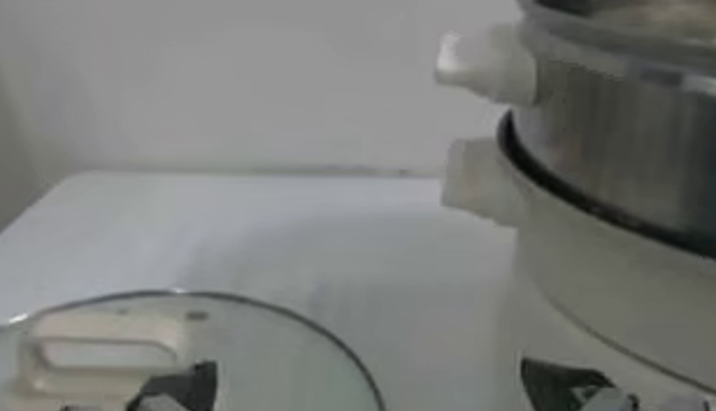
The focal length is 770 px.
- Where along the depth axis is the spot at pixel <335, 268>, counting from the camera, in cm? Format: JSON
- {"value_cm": 57.4}
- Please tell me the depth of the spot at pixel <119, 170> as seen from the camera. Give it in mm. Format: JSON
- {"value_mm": 757}
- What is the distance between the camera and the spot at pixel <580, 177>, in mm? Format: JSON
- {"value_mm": 309}
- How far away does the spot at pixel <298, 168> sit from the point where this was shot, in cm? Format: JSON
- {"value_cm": 74.6}
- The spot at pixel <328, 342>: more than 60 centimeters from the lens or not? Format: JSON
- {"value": false}
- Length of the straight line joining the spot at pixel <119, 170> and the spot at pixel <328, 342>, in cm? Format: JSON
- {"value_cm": 38.0}
